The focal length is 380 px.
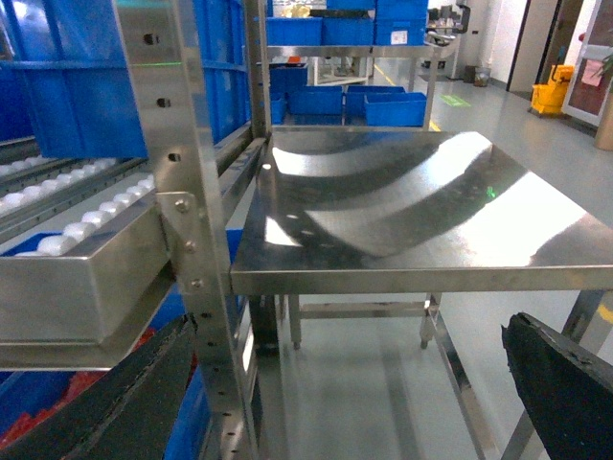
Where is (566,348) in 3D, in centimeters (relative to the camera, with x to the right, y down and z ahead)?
(5.5, 2.4, 8.3)

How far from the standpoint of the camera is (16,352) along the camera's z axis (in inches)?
11.52

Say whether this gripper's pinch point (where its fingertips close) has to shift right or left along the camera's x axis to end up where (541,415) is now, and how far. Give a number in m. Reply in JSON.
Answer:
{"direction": "right", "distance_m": 0.043}

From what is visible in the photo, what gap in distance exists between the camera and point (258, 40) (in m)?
0.879

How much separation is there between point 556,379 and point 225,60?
0.930 metres

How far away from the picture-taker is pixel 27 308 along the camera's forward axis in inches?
10.59

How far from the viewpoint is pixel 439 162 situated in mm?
808

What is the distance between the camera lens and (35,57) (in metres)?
0.663

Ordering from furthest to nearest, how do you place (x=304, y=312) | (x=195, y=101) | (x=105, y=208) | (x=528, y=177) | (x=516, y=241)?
(x=304, y=312)
(x=528, y=177)
(x=516, y=241)
(x=105, y=208)
(x=195, y=101)

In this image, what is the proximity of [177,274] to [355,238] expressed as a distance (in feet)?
0.791

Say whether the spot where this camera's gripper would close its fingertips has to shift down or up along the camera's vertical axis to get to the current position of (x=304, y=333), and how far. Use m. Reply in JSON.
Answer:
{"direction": "down", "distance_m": 0.343}

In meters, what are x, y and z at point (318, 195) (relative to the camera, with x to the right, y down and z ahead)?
(0.009, -0.074, 0.668)

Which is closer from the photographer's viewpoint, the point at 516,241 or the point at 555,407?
the point at 555,407

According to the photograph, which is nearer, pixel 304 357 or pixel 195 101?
pixel 195 101

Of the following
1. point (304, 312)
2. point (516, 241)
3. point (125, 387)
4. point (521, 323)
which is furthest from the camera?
point (304, 312)

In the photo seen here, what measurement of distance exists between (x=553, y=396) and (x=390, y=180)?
66.4cm

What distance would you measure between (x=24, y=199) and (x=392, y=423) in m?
1.072

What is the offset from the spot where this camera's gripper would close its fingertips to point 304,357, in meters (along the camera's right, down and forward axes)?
(-0.041, 0.403, 1.262)

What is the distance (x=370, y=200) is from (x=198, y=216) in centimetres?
33.7

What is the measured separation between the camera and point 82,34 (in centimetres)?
64.2

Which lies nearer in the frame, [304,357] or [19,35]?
[19,35]

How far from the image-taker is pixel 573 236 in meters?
0.538

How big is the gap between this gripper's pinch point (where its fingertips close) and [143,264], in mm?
295

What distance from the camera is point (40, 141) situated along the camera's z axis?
0.721m

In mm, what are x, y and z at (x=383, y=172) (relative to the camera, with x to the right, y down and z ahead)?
(140, -131, 766)

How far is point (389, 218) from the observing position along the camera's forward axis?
58.9cm
